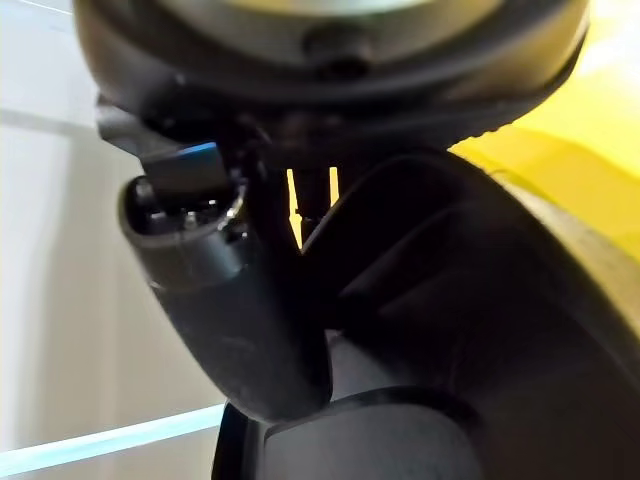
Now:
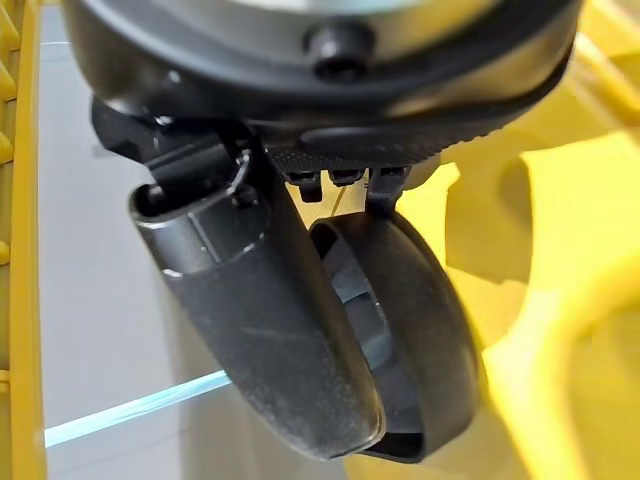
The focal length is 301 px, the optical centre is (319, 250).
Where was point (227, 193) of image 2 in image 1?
moved
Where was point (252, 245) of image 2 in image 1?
moved
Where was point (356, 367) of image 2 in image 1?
on the gripper
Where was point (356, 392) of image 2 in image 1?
on the gripper
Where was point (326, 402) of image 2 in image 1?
moved
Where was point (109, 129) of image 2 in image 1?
on the gripper
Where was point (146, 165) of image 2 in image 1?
on the gripper
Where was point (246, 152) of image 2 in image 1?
on the gripper
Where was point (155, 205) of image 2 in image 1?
on the gripper
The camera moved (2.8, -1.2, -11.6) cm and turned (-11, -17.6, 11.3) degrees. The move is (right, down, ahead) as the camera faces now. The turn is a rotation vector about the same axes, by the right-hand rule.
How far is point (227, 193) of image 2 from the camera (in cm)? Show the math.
In image 1: it moved, so can't triangulate
Depth ≈ 5.1 cm
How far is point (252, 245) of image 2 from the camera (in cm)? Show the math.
In image 1: it moved, so can't triangulate
Depth ≈ 5.4 cm
